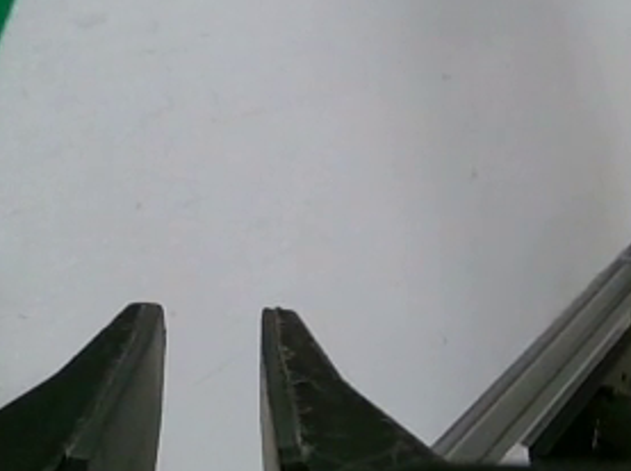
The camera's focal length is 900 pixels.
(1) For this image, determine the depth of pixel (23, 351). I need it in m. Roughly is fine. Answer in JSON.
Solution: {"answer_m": 0.23}
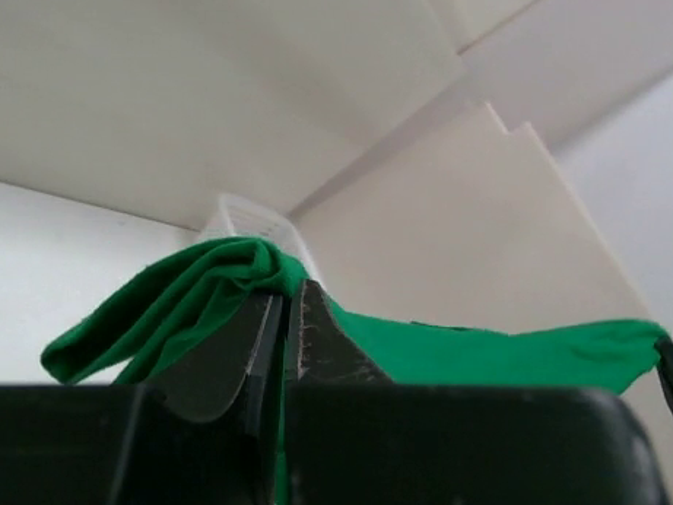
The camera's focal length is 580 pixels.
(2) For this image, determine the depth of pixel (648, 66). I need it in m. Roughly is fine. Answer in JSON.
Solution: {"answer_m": 1.37}
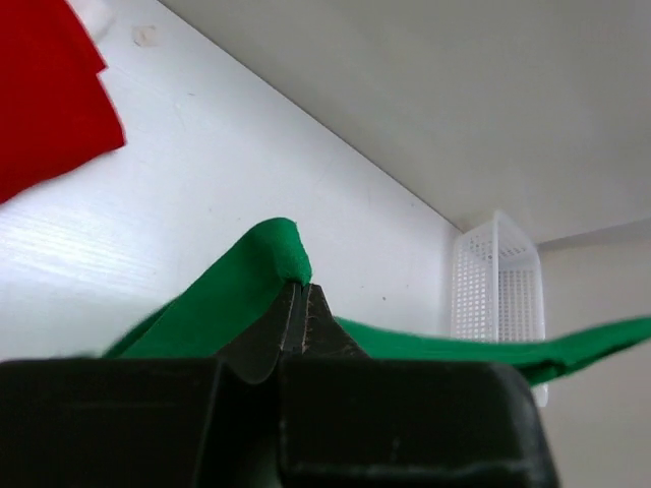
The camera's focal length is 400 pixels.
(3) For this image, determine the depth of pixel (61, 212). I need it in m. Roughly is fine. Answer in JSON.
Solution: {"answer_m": 0.33}
